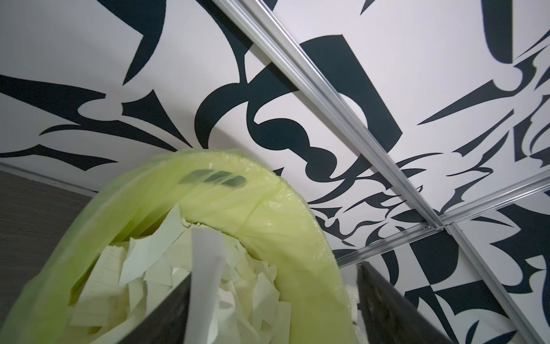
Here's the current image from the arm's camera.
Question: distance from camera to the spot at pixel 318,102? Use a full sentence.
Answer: The estimated depth of the spot at pixel 318,102 from the camera is 28.5 cm.

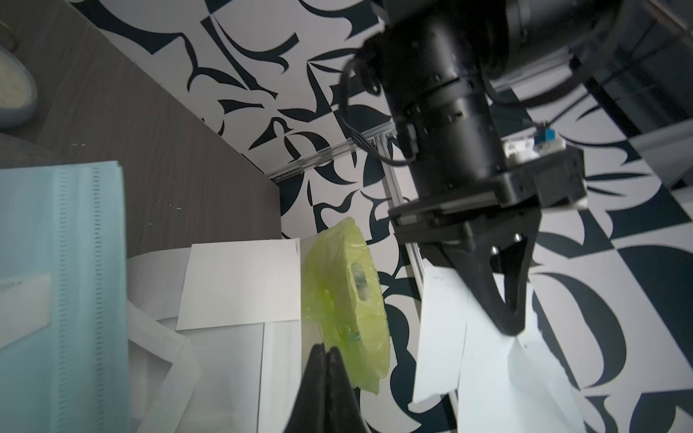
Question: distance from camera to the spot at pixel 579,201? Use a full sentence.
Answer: The estimated depth of the spot at pixel 579,201 from the camera is 12.7 cm.

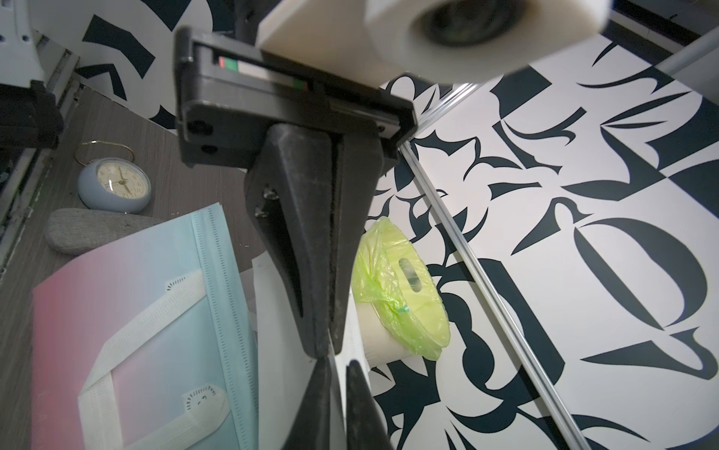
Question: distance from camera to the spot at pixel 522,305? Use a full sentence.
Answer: The estimated depth of the spot at pixel 522,305 from the camera is 58.7 cm.

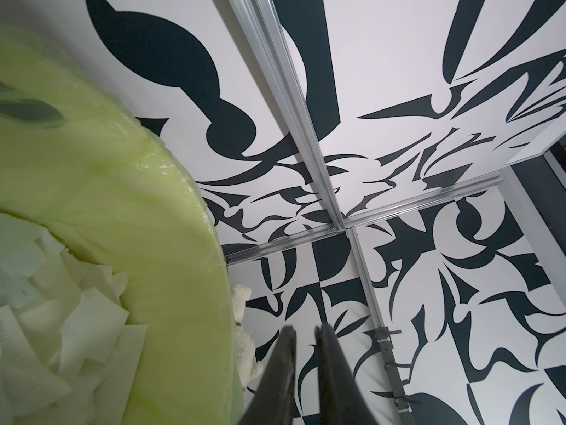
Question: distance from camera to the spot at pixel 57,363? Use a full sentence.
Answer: The estimated depth of the spot at pixel 57,363 from the camera is 18.5 cm.

